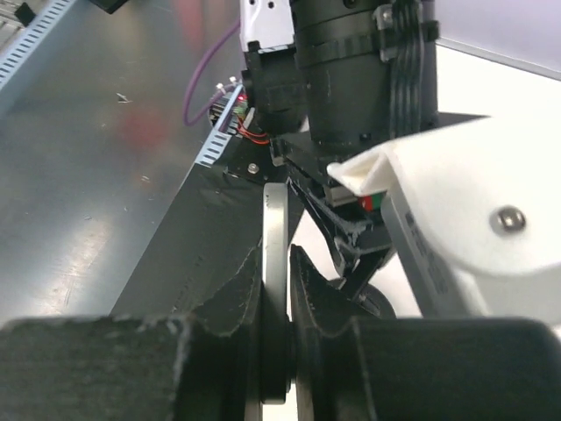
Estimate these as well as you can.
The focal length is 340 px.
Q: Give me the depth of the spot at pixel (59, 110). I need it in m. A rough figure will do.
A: The depth is 0.50 metres.
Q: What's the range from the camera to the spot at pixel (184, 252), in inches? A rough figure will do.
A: It's 17 inches away.
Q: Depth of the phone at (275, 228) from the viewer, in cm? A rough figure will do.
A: The phone at (275, 228) sits about 12 centimetres away.
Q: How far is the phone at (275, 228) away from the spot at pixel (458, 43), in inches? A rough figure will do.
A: roughly 23 inches
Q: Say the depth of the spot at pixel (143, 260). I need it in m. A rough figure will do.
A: Looks like 0.42 metres.
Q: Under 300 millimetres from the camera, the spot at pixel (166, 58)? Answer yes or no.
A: No
